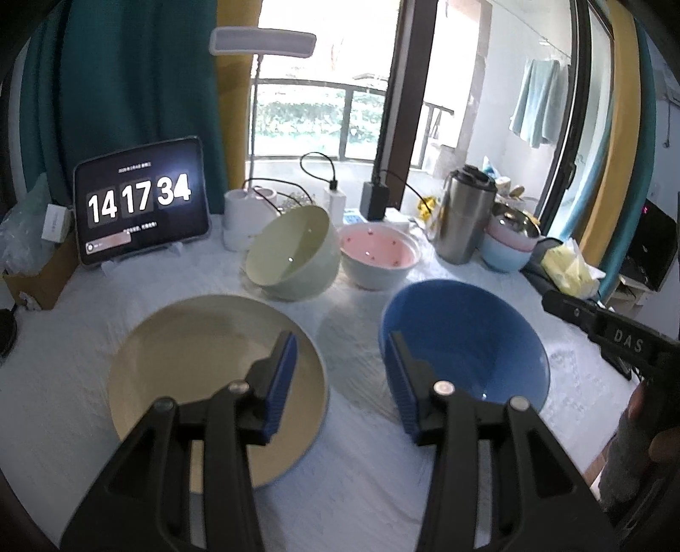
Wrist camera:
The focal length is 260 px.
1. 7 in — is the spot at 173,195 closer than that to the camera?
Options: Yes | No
No
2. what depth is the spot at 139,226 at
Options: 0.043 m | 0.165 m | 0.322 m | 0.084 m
0.322 m
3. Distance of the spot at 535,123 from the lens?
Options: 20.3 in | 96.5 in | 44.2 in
44.2 in
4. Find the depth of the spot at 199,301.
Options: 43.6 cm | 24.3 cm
24.3 cm
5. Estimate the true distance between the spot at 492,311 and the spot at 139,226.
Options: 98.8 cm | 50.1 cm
50.1 cm
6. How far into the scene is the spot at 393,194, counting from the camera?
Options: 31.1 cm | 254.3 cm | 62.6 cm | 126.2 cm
62.6 cm
